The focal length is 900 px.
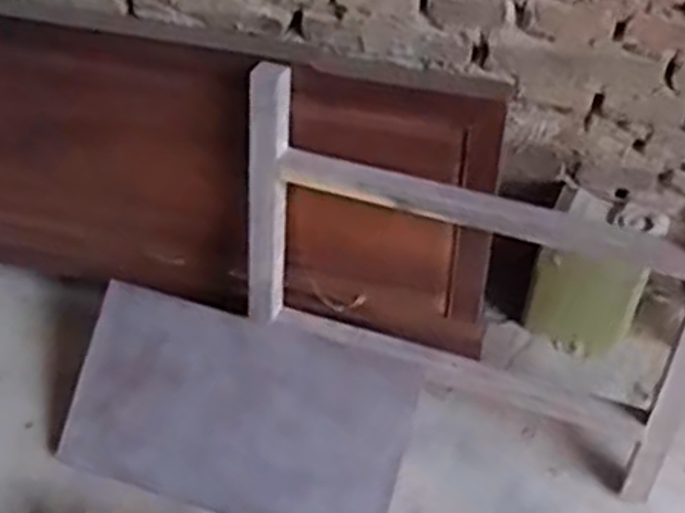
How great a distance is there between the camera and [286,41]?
4.335 feet

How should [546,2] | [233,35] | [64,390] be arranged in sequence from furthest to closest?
[64,390] > [233,35] > [546,2]

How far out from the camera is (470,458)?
1.406 meters

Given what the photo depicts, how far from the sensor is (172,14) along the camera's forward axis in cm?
133.6

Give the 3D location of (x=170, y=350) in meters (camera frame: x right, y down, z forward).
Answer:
(-0.277, 0.152, 1.454)

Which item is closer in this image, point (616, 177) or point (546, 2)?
point (546, 2)

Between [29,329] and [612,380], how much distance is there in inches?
40.04

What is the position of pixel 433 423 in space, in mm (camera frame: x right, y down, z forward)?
(146, 269, 1442)

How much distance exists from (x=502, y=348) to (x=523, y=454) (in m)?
0.191

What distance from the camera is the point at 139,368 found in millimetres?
1453

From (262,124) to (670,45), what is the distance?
21.07 inches

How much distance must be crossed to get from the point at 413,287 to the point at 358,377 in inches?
6.37

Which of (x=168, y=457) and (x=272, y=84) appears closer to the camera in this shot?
(x=272, y=84)

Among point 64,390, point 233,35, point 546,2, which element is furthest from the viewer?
point 64,390

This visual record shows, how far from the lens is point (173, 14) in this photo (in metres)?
1.335

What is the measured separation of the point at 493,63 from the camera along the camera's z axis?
1245mm

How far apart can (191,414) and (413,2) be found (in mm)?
710

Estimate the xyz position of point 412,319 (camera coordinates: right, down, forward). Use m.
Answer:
(0.110, 0.100, 1.419)

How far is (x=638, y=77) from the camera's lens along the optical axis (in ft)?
3.930

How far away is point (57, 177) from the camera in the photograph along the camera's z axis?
160.3 cm

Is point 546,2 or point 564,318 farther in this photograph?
point 564,318

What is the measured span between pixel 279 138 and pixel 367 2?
218 mm

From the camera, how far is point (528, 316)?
1.516 meters
